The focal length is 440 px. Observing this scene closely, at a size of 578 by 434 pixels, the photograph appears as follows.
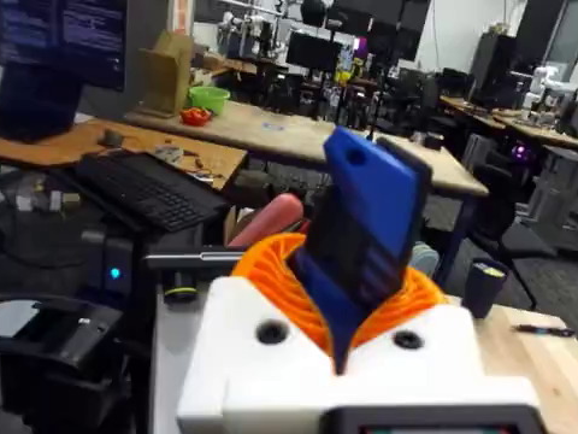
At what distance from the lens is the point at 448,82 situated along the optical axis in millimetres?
5250

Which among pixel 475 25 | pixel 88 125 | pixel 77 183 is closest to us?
pixel 77 183

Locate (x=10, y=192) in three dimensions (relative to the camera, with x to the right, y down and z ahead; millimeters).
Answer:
(-1592, -143, 2660)

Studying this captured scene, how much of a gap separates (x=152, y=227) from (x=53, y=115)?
1.07 meters

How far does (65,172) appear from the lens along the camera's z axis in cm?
110.9

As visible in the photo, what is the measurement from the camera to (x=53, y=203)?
2778 mm

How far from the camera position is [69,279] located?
2158 mm

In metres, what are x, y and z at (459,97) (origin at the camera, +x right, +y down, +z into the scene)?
(2.105, -1.483, 5.276)

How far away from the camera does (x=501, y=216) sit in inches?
90.08

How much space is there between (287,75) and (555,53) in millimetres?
3494

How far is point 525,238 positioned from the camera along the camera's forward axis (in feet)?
7.99

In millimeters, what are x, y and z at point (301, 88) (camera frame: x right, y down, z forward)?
(126, -1238, 4233)

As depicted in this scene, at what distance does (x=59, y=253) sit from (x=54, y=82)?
0.94m

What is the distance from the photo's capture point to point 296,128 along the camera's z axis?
2.71m

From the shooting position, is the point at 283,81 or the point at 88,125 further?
the point at 283,81

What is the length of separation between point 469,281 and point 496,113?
4370mm

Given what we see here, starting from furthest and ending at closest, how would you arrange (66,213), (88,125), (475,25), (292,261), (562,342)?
(475,25) > (66,213) > (88,125) > (562,342) > (292,261)

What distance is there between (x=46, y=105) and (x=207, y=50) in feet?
10.03

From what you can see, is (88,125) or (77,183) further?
(88,125)

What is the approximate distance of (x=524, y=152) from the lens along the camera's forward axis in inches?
159.57

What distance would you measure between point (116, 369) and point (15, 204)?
275.9 centimetres

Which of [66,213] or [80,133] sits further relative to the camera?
[66,213]

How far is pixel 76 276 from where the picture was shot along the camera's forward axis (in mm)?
2177
